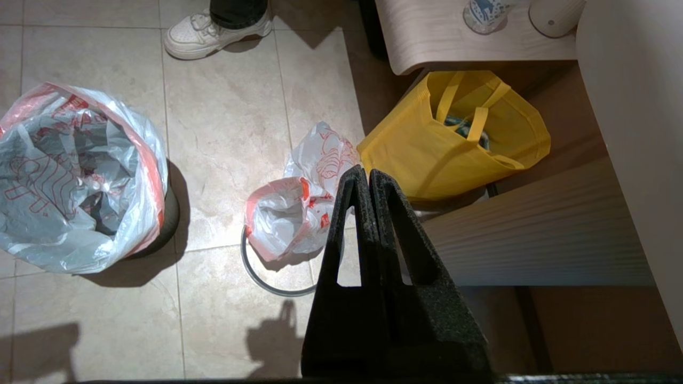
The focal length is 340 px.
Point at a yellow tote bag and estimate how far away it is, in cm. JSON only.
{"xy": [453, 138], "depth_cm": 62.5}
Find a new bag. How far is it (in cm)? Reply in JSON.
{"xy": [69, 175], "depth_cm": 64.2}
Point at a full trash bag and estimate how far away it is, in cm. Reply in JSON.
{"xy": [287, 213], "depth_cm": 76.7}
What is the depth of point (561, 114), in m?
0.78
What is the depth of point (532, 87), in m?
0.85
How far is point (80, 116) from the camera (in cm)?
57.1
